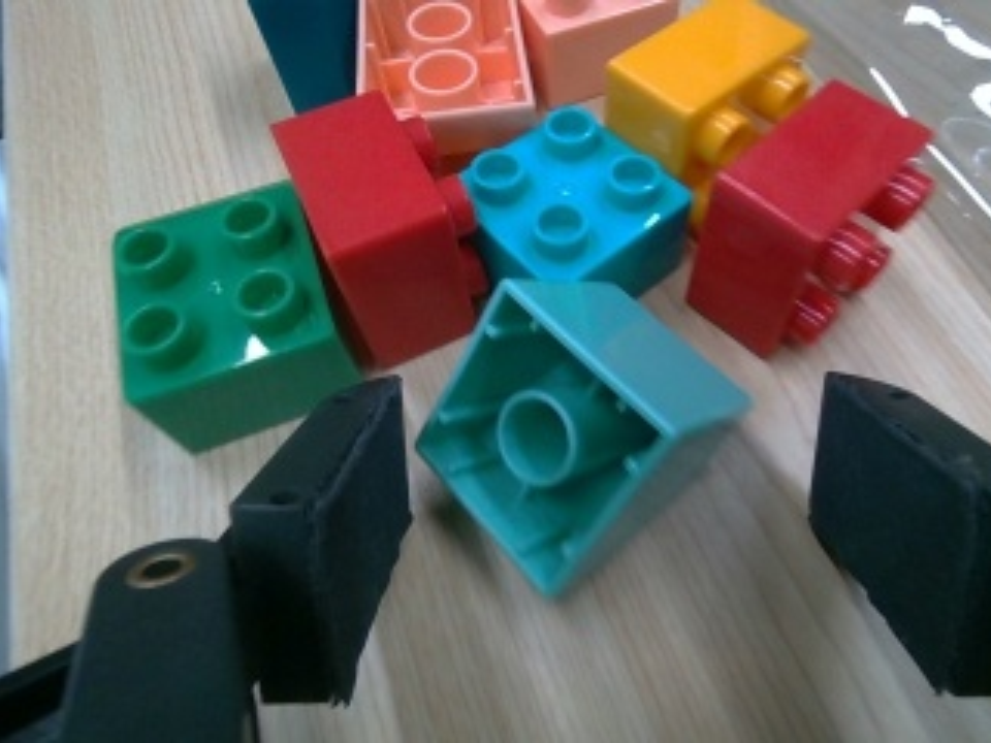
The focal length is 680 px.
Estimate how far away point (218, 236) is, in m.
0.11
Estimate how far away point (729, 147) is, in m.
0.11
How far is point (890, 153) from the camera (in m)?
0.10
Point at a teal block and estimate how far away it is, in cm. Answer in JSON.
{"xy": [583, 413], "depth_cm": 9.1}
